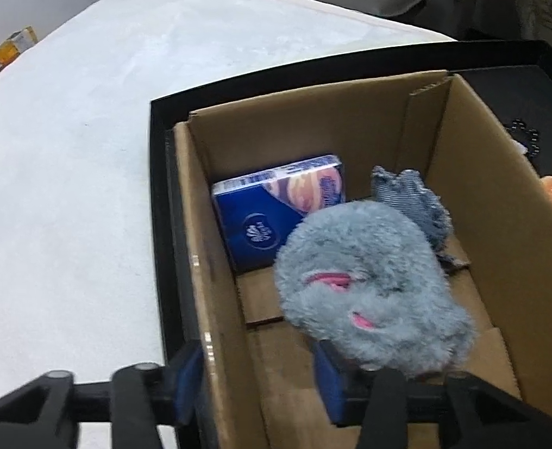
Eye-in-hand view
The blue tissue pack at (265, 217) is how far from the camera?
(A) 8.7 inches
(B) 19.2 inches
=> (A)
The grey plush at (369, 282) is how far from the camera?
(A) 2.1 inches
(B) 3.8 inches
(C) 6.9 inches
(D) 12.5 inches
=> (C)
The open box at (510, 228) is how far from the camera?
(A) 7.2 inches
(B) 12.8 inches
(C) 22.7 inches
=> (A)
